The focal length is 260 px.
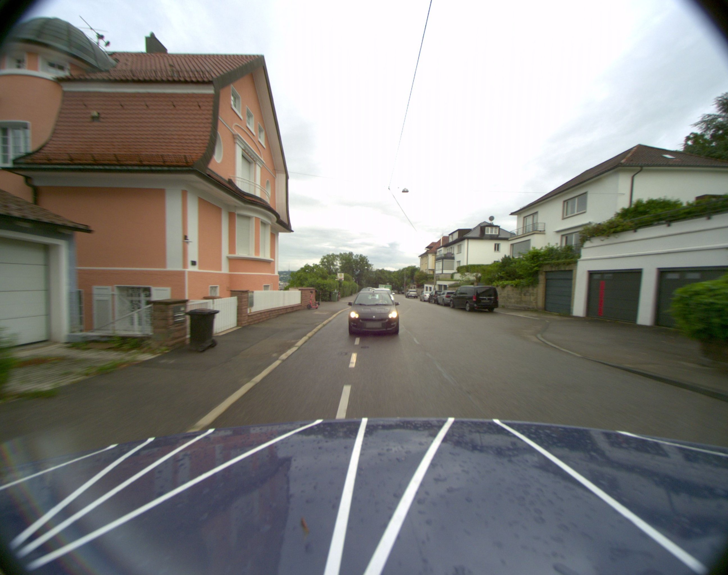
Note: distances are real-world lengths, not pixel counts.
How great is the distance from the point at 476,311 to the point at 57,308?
20.7 m

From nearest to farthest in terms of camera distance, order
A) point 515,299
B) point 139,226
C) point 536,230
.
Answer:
point 139,226 → point 515,299 → point 536,230

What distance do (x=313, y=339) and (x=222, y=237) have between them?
632 cm

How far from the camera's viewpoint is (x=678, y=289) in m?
9.83

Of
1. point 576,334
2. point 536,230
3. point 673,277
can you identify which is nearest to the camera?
point 576,334

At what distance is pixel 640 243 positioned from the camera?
11238 millimetres

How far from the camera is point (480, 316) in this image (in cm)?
1606

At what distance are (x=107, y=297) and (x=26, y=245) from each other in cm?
446

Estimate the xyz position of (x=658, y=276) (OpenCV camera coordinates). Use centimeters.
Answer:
(1200, -56, 1045)

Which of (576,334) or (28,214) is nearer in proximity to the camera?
(28,214)

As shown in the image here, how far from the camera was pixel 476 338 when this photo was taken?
28.4ft

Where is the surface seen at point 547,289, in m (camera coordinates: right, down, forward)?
(12.27, -0.07, 17.27)

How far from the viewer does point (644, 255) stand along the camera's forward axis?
1107 cm

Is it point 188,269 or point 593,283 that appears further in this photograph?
point 593,283

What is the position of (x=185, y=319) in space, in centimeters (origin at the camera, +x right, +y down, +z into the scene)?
(-389, 63, 554)

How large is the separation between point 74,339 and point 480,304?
1877 cm

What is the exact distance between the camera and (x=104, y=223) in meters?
8.55

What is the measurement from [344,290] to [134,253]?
28439 mm

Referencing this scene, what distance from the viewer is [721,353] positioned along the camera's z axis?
452 centimetres

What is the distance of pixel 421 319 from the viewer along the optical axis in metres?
13.9

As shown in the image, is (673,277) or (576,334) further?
(673,277)

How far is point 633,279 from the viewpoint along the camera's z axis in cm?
1156

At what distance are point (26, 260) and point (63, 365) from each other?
2285 millimetres
